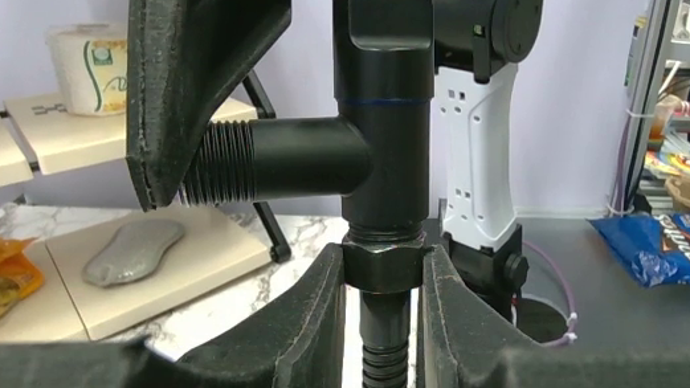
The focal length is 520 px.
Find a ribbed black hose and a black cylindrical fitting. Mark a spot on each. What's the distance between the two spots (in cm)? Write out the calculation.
Ribbed black hose: pixel (386, 364), depth ≈ 14.5 cm
Black cylindrical fitting: pixel (253, 160), depth ≈ 12.0 cm
Gap across the image ≈ 6.3 cm
Depth gap = 14.5 − 12.0 = 2.5 cm
Straight-line distance = √(gap across the image² + depth gap²) = √(6.3² + 2.5²) = 6.8 cm
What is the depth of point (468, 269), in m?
0.55
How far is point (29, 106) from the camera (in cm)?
63.5
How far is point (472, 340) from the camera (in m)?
0.08
